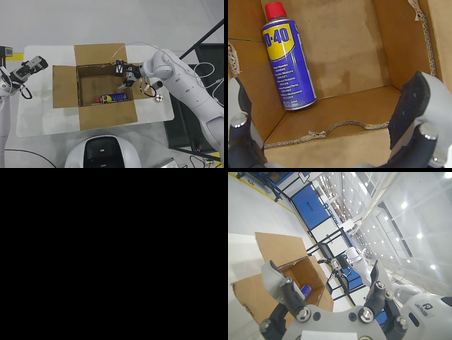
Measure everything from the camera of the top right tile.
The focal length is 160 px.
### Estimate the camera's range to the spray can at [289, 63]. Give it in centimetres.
About 27.4 cm.

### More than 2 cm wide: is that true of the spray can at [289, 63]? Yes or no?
Yes

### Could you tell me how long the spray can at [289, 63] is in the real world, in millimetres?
I'd say 193 mm.

